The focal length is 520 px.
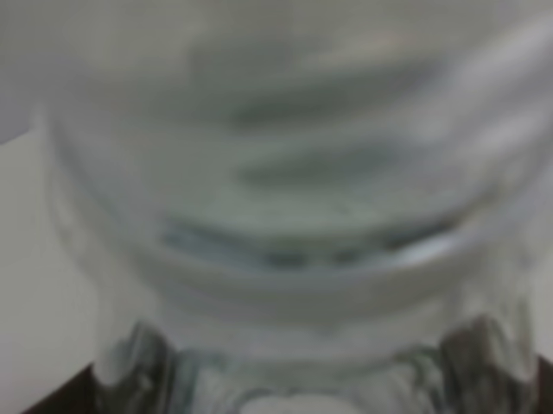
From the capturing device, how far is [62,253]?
38.3 cm

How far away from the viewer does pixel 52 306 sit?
35.8cm

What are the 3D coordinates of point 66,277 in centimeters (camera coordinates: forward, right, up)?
(37.0, -14.6, -5.1)

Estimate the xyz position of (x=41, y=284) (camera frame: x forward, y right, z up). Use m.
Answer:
(0.371, -0.164, -0.056)

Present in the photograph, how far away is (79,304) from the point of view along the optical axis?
0.354m

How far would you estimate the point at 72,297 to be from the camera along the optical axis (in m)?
0.359

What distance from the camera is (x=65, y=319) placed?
1.147 ft

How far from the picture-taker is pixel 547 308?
0.922 feet

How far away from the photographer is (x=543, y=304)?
0.282 m

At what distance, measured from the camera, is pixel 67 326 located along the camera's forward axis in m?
0.346

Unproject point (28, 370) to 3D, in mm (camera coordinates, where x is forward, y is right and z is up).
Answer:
(334, -156, -105)

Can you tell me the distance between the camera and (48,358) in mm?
335
